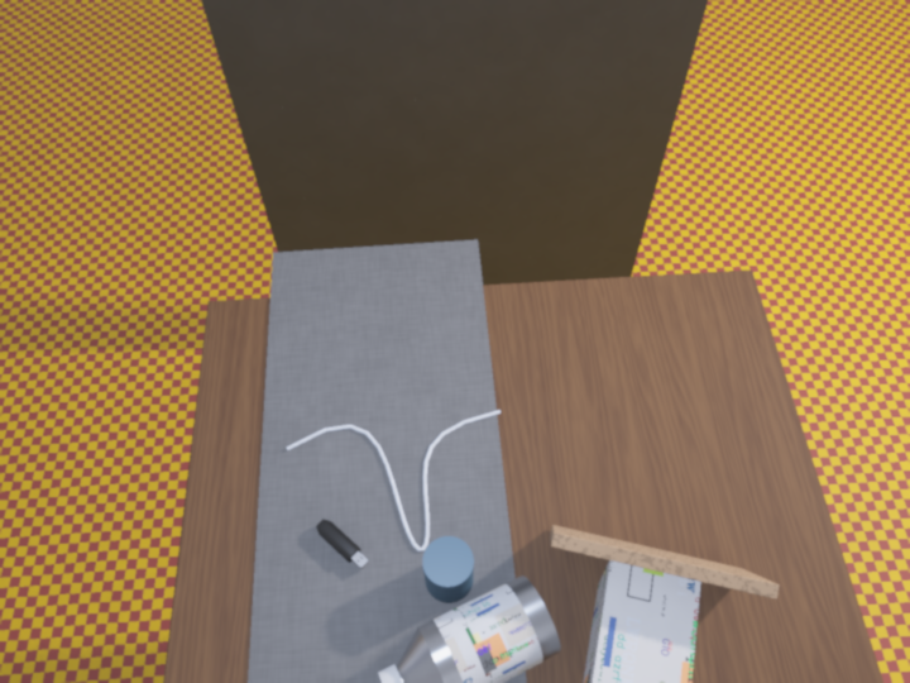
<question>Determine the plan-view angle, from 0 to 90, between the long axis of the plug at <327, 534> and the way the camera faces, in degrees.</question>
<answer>47</answer>
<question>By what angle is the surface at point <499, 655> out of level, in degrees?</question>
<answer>36</answer>
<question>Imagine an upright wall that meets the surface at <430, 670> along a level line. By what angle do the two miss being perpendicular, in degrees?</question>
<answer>37</answer>
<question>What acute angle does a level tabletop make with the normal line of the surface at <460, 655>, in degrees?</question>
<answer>78</answer>
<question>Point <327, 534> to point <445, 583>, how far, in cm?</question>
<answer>11.6</answer>
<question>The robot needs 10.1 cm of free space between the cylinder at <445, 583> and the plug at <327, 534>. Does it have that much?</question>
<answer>no</answer>
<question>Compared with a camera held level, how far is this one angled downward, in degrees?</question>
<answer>58</answer>
